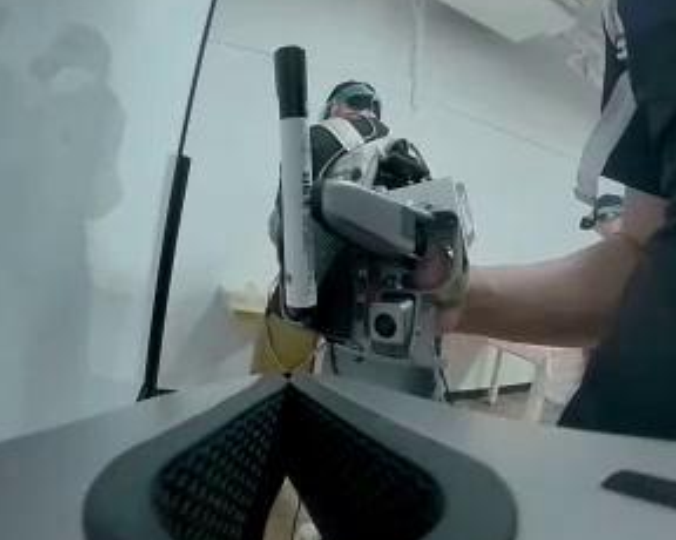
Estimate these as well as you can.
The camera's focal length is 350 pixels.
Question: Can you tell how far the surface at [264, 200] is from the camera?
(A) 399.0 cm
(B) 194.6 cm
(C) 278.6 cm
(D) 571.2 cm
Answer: (B)

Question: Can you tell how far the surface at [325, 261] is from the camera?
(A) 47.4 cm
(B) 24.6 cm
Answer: (B)

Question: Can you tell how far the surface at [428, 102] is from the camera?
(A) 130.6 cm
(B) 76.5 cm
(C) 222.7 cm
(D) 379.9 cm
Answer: (C)

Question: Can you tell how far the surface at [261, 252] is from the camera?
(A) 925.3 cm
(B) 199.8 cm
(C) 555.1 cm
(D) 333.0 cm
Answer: (B)

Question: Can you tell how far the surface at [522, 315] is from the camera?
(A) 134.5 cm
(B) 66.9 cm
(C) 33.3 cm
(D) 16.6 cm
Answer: (C)

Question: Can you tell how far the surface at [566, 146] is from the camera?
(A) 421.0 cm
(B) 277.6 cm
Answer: (B)

